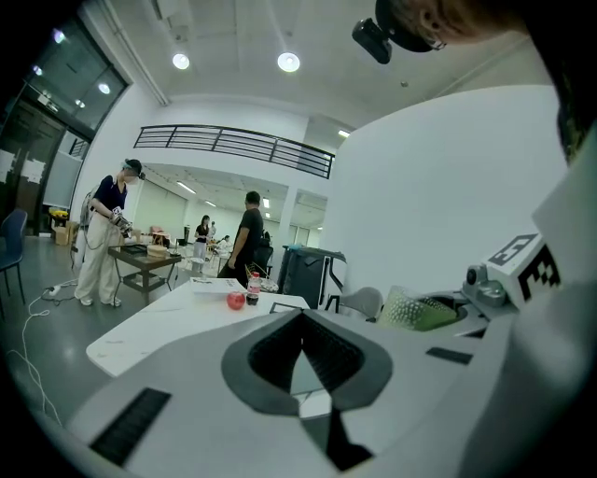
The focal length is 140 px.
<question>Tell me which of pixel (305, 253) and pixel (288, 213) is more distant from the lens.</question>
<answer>That would be pixel (288, 213).</answer>
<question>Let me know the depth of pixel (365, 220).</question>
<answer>The camera is 6 ft from pixel (365, 220).</answer>
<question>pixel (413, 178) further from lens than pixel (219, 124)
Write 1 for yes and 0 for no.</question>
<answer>0</answer>
